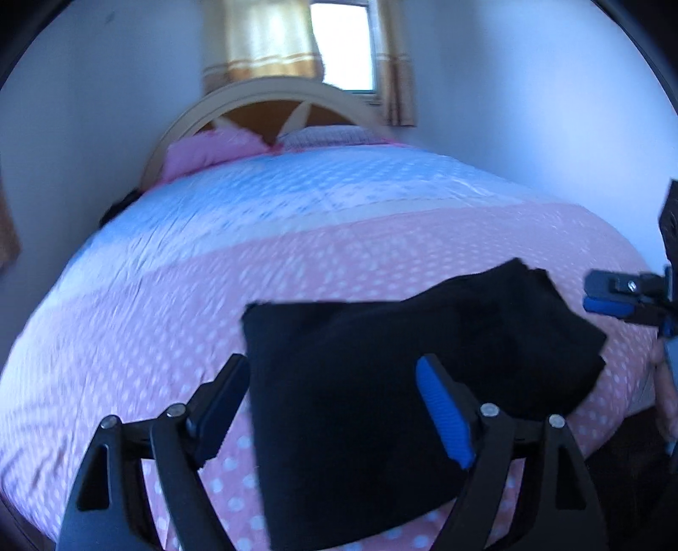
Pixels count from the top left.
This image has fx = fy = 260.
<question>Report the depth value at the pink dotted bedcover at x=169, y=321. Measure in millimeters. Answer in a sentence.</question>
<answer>Seen from the camera, the pink dotted bedcover at x=169, y=321 lies at a depth of 250 millimeters.</answer>
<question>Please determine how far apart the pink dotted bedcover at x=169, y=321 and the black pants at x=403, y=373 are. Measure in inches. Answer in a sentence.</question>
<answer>The distance separating the pink dotted bedcover at x=169, y=321 and the black pants at x=403, y=373 is roughly 9.8 inches.</answer>
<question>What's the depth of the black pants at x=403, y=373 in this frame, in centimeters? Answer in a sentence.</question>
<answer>Seen from the camera, the black pants at x=403, y=373 lies at a depth of 15.6 centimeters.</answer>
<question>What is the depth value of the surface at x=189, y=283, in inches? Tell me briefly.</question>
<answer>The surface at x=189, y=283 is at a depth of 12.1 inches.</answer>
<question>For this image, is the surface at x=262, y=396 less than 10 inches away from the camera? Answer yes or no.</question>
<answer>yes</answer>
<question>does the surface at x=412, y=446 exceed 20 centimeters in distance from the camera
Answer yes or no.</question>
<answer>no</answer>
